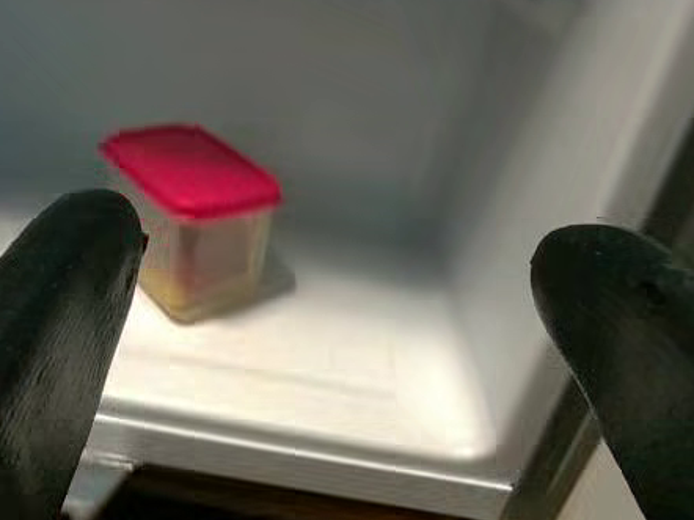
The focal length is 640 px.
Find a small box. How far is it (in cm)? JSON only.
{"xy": [192, 219], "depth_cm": 27.4}
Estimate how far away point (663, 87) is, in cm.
18.7
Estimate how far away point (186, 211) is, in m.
0.275
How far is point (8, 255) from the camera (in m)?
0.075
